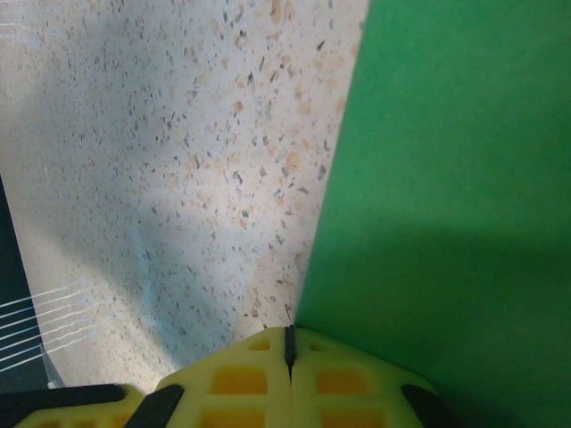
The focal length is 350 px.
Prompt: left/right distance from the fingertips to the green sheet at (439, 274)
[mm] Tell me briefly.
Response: My estimate is 26 mm to the right.

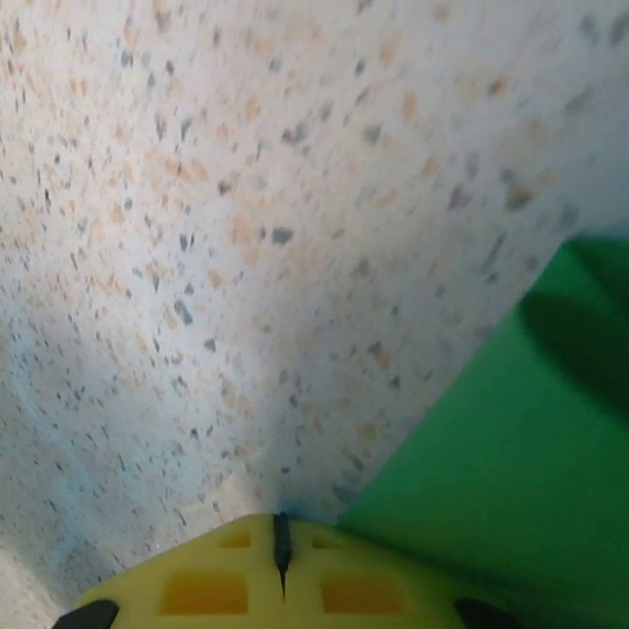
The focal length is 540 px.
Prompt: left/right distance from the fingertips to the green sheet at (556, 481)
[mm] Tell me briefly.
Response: My estimate is 28 mm to the right.

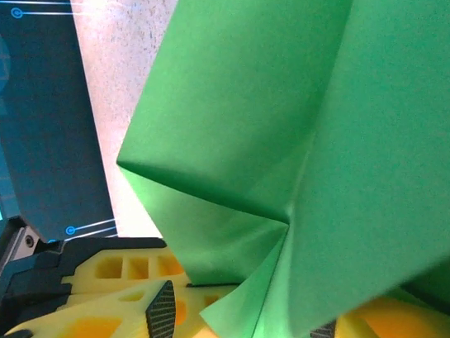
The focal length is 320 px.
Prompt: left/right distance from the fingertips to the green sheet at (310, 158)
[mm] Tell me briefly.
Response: My estimate is 18 mm to the right.

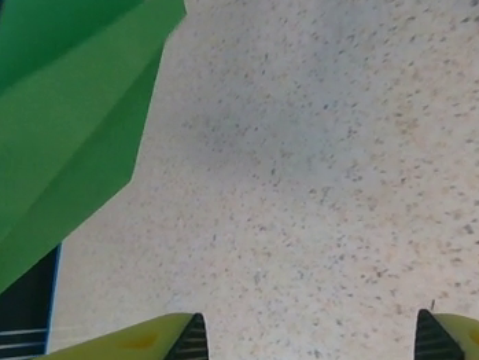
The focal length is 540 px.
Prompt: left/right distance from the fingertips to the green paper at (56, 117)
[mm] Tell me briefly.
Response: My estimate is 107 mm to the left.

